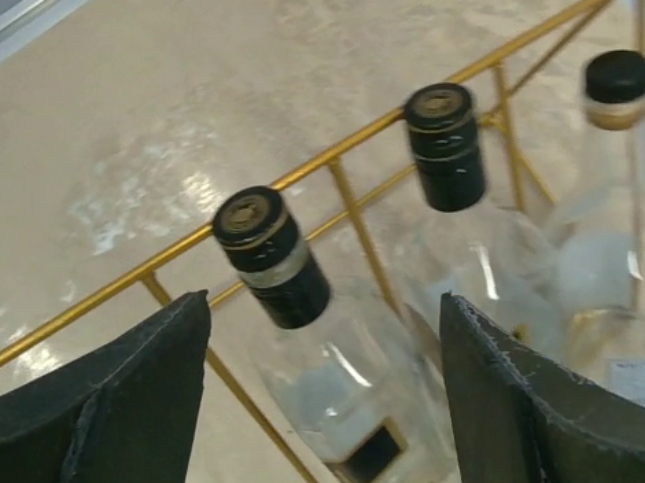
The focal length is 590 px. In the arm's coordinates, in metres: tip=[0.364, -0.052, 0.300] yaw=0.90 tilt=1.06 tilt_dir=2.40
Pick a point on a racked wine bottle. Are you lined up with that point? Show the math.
Racked wine bottle: at (276, 268)
Where the gripper would land if lowered straight down: (302, 318)
Error right in the picture ≈ -0.011 m
Error up in the picture ≈ 0.017 m
Picture right, in the arm's axes = (cos(yaw), sin(yaw)) = (cos(0.90), sin(0.90)) = (0.622, 0.783)
Picture up, in the arm's axes = (-sin(yaw), cos(yaw)) = (-0.783, 0.622)
Move = error right × picture right + error up × picture up = -0.011 × (0.622, 0.783) + 0.017 × (-0.783, 0.622) = (-0.020, 0.002) m
Target = tip + move = (0.364, -0.052) + (-0.020, 0.002) = (0.344, -0.050) m
Distance to move = √((-0.020)² + 0.002²) = 0.02010 m
Lined up (within 0.02 m)? 0.02010 ≥ 0.02, so no
